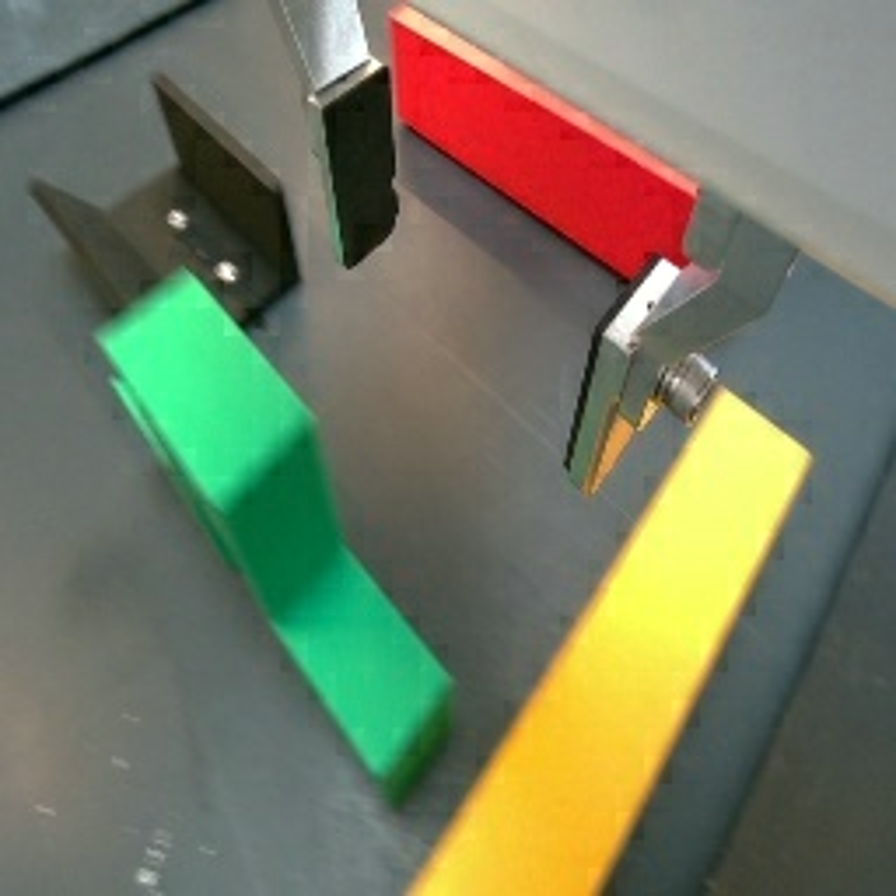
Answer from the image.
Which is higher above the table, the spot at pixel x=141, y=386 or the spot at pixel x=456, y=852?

It's the spot at pixel x=141, y=386.

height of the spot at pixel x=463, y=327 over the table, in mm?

It's 0 mm up.

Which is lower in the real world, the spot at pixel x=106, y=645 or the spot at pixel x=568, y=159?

It's the spot at pixel x=106, y=645.

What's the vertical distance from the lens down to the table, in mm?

The camera is at 212 mm.

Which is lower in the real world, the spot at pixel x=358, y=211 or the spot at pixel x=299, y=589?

It's the spot at pixel x=299, y=589.

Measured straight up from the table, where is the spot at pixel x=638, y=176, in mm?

It's 49 mm up.

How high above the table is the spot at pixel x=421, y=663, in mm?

It's 45 mm up.

